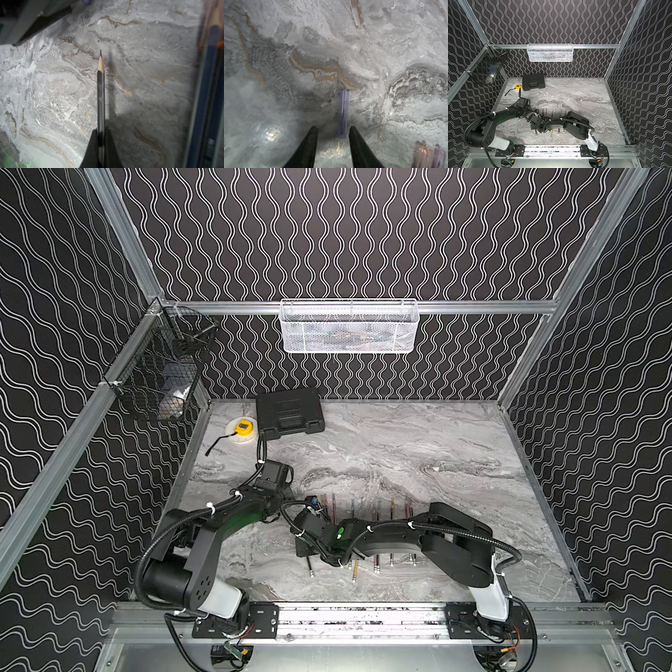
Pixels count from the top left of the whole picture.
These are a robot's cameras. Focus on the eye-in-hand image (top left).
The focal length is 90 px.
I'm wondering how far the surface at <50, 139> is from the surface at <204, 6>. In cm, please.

Close to 20 cm.

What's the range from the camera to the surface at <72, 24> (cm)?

Approximately 12 cm.

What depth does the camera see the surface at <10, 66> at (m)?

The camera is 0.16 m from the surface at <10, 66>.

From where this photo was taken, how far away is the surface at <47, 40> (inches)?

About 5 in from the camera.

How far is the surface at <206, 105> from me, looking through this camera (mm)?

75 mm.

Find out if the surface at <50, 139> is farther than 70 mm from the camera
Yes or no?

Yes.

